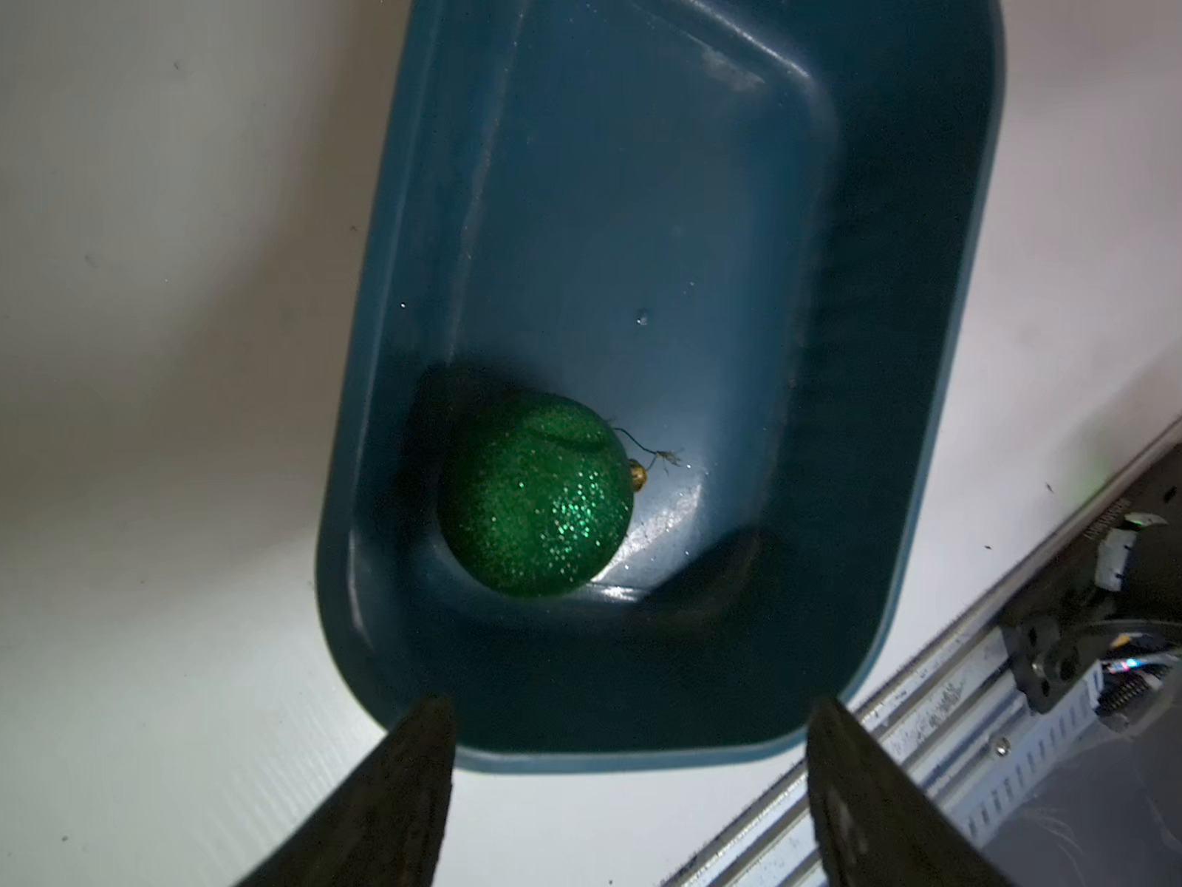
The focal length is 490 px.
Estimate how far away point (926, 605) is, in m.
0.259
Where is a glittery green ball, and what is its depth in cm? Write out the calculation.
Pixel: (537, 482)
Edge pixels: (453, 552), (618, 442)
Apparent span = sqrt((618 - 453)^2 + (552 - 442)^2) = 198 px
Actual span: about 5.6 cm
Distance from the camera = focal length * actual span / apparent span = 490 * 5.6 / 198 = 13.9 cm
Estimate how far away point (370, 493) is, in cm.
11.8
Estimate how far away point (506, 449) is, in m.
0.133
